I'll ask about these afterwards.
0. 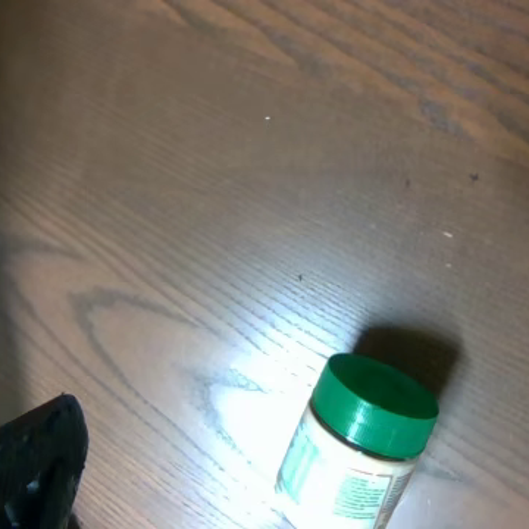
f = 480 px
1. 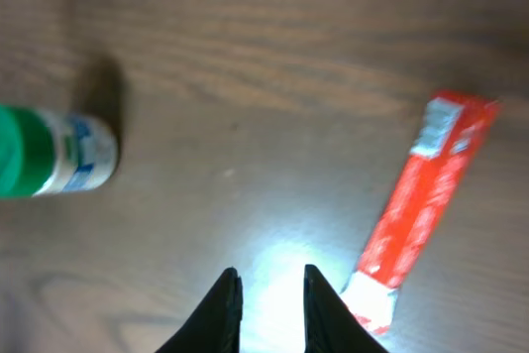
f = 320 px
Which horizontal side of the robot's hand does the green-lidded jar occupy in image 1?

left

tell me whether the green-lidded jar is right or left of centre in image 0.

right

